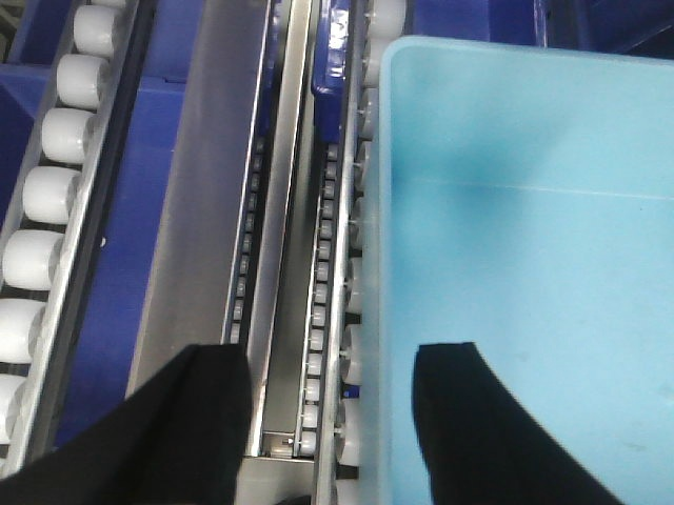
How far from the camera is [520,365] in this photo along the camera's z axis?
0.261 m

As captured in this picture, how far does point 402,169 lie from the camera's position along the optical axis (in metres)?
0.278

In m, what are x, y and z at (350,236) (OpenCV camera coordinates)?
(0.013, 0.004, 0.263)

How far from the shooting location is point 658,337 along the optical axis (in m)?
0.270

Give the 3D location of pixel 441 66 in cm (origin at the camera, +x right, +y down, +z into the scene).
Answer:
(4.7, -6.5, 21.1)

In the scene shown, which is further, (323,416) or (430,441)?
(323,416)

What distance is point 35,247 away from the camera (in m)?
0.254

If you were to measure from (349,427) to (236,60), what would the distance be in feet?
0.648

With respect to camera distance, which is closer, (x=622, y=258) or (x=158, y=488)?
(x=158, y=488)

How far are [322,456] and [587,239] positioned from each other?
0.178 metres

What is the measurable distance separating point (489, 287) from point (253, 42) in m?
0.183

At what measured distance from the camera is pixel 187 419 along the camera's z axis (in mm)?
87

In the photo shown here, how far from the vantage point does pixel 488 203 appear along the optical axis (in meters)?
0.283

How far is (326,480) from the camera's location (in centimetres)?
25.5

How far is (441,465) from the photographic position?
84 mm

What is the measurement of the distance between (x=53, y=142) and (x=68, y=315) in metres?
0.093

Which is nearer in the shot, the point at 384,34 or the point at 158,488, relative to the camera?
the point at 158,488
